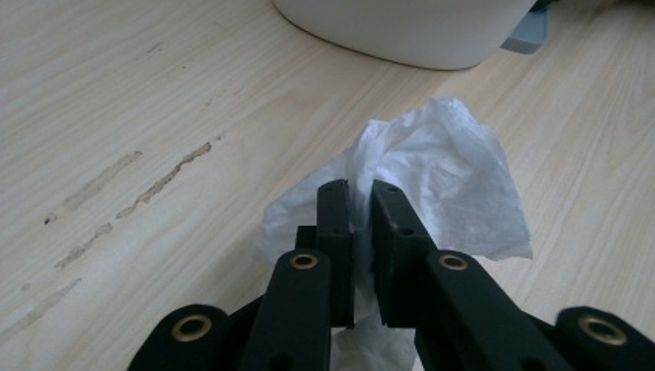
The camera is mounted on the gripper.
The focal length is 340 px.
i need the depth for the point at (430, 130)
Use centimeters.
13.2

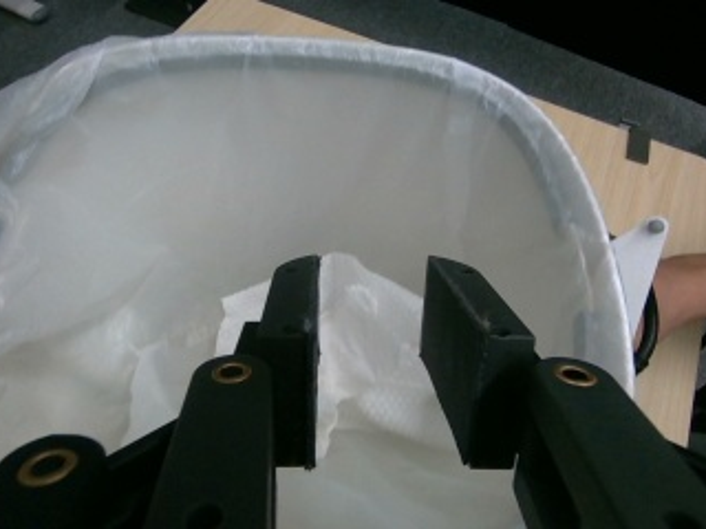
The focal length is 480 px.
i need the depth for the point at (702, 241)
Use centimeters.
44.7

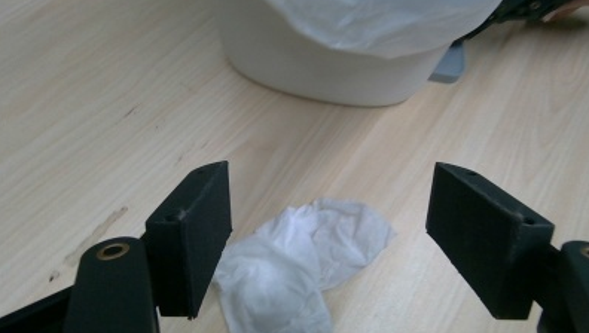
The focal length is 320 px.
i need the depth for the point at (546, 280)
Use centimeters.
6.5

